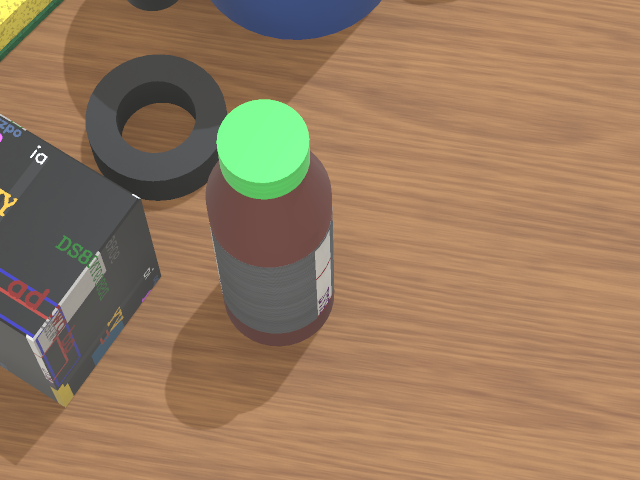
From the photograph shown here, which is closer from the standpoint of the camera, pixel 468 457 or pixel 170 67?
pixel 468 457

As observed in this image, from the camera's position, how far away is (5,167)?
2.133 ft

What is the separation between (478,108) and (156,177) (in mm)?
136

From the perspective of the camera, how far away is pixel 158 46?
2.480ft

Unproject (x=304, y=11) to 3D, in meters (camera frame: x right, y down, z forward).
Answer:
(-0.006, -0.093, 0.735)

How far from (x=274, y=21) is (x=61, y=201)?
0.475 ft

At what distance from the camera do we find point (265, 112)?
1.931 feet

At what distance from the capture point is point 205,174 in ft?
2.375

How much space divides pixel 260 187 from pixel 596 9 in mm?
237

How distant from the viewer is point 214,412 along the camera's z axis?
2.276 feet

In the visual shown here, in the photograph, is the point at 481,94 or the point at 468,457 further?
the point at 481,94

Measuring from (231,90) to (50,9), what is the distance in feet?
0.279

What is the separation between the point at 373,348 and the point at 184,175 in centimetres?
10.1

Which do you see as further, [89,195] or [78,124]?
[78,124]

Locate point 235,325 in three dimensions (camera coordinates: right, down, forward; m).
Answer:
(-0.033, 0.033, 0.705)

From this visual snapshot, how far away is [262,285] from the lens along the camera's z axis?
644 millimetres

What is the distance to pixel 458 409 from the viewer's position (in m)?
0.693

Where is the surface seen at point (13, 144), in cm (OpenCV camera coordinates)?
(-11.1, -3.5, 65.4)

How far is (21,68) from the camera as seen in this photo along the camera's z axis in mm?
753

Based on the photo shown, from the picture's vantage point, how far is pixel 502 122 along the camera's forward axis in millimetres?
740

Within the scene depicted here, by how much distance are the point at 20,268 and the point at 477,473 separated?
18.8cm
